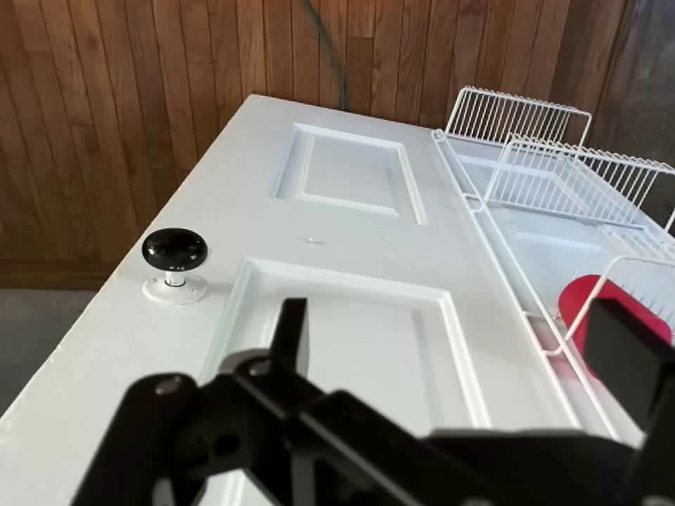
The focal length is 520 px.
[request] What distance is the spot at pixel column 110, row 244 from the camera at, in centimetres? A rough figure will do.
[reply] Maybe 136 centimetres.
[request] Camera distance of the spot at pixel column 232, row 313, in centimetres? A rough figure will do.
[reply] Roughly 46 centimetres from the viewpoint.
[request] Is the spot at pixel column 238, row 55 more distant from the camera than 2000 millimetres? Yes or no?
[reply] No
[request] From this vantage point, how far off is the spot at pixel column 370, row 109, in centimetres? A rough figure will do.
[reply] Maybe 115 centimetres.
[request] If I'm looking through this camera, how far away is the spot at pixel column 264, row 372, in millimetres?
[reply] Depth: 113 millimetres.
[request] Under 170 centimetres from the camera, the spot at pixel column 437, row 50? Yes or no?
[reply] Yes
